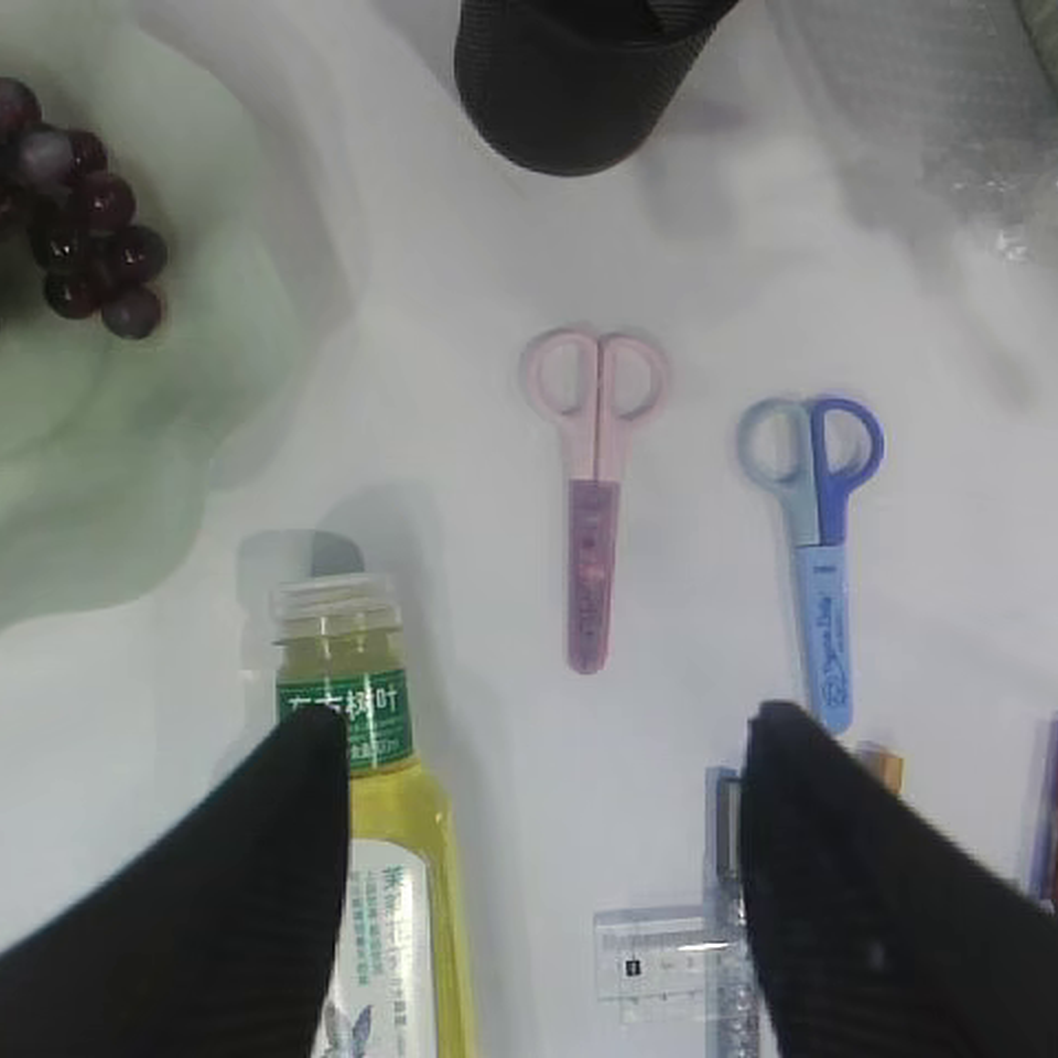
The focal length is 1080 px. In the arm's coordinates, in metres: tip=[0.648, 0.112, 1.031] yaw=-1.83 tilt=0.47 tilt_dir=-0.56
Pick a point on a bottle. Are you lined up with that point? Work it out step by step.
Bottle: at (402, 997)
Spot straight below the gripper: (423, 642)
Gap right in the image: about -0.008 m
Gap up in the image: about -0.096 m
Image right, in the arm's axes = (cos(yaw), sin(yaw)) = (cos(-1.83), sin(-1.83)) = (-0.256, -0.967)
Image up, in the arm's axes = (-sin(yaw), cos(yaw)) = (0.967, -0.256)
Move = gap right * image right + gap up * image up = -0.008 * (-0.256, -0.967) + (-0.096) * (0.967, -0.256) = (-0.091, 0.032) m
Goal = tip + move = (0.648, 0.112) + (-0.091, 0.032) = (0.557, 0.144) m
Length of the move = sqrt((-0.091)^2 + 0.032^2) = 0.096 m
Lined up (within 0.02 m)? 0.096 >= 0.02, so no
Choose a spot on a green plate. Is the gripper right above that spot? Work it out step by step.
Green plate: at (25, 479)
Spot straight below the gripper: (423, 642)
Gap right in the image: about -0.132 m
Gap up in the image: about 0.054 m
Image right, in the arm's axes = (cos(yaw), sin(yaw)) = (cos(-1.83), sin(-1.83)) = (-0.256, -0.967)
Image up, in the arm's axes = (-sin(yaw), cos(yaw)) = (0.967, -0.256)
Move = gap right * image right + gap up * image up = -0.132 * (-0.256, -0.967) + 0.054 * (0.967, -0.256) = (0.086, 0.114) m
Goal = tip + move = (0.648, 0.112) + (0.086, 0.114) = (0.734, 0.226) m
Length of the move = sqrt(0.086^2 + 0.114^2) = 0.143 m
Lined up (within 0.02 m)? 0.143 >= 0.02, so no
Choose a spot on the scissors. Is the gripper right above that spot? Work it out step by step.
Scissors: at (814, 490)
Spot straight below the gripper: (423, 642)
Gap right in the image: about 0.142 m
Gap up in the image: about 0.057 m
Image right, in the arm's axes = (cos(yaw), sin(yaw)) = (cos(-1.83), sin(-1.83)) = (-0.256, -0.967)
Image up, in the arm's axes = (-sin(yaw), cos(yaw)) = (0.967, -0.256)
Move = gap right * image right + gap up * image up = 0.142 * (-0.256, -0.967) + 0.057 * (0.967, -0.256) = (0.019, -0.152) m
Goal = tip + move = (0.648, 0.112) + (0.019, -0.152) = (0.667, -0.040) m
Length of the move = sqrt(0.019^2 + (-0.152)^2) = 0.153 m
Lined up (within 0.02 m)? 0.153 >= 0.02, so no
